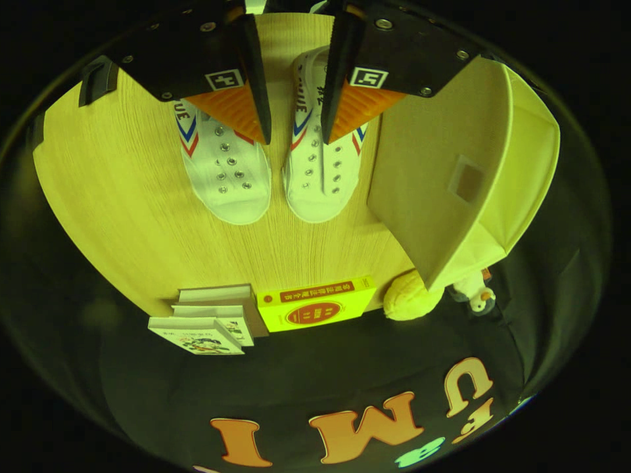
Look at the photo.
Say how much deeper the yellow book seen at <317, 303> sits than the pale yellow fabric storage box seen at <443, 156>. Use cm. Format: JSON {"value_cm": 31.1}
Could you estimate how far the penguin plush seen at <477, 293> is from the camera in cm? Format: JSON {"value_cm": 54.2}
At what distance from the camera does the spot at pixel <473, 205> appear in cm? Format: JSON {"value_cm": 13.9}
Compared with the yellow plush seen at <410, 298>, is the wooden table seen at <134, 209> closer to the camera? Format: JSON {"value": true}
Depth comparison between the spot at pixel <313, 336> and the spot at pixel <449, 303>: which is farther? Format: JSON {"value": "spot at pixel <449, 303>"}
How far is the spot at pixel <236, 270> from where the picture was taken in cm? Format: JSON {"value_cm": 38.1}
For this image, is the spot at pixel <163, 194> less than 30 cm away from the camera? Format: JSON {"value": true}
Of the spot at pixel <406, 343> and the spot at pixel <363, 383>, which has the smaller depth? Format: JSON {"value": "spot at pixel <363, 383>"}
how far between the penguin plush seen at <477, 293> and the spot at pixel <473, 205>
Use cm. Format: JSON {"value_cm": 63.0}
